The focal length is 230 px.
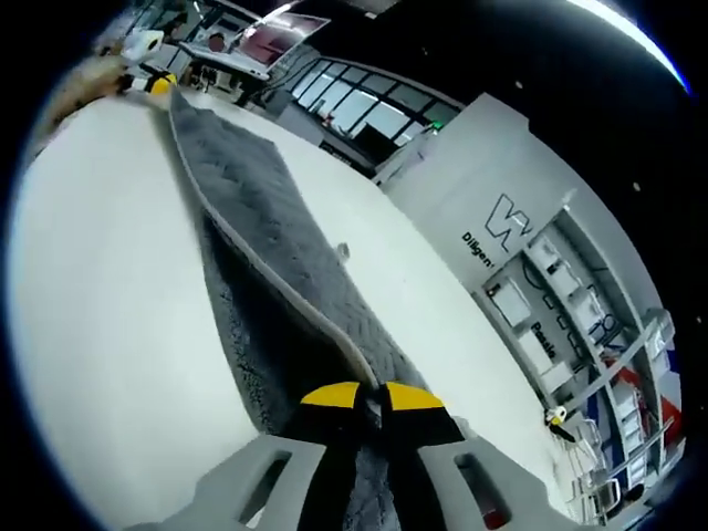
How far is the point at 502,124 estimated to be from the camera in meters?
2.07

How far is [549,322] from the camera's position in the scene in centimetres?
192.0

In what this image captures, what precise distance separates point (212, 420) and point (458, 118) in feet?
10.59

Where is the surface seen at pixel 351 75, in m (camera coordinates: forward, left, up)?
(4.105, 0.407, 4.783)

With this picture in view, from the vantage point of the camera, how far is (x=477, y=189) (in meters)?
2.37

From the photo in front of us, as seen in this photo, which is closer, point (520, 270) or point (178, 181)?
point (178, 181)

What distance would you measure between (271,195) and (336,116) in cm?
530.7

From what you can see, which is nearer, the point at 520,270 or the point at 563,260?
the point at 563,260

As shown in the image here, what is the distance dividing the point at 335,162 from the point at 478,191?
2.12 m

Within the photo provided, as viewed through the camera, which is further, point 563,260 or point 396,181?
point 396,181

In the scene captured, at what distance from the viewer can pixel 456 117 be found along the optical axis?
2306 mm

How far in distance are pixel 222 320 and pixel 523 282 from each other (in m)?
2.64

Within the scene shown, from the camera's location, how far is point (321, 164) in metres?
0.64

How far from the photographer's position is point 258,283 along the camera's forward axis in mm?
168

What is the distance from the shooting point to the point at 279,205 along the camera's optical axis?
0.28 m

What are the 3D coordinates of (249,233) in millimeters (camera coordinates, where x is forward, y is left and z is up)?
(197, 111, 39)

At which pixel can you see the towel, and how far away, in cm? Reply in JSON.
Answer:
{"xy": [266, 249], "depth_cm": 20.2}

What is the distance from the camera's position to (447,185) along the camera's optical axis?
2.49m
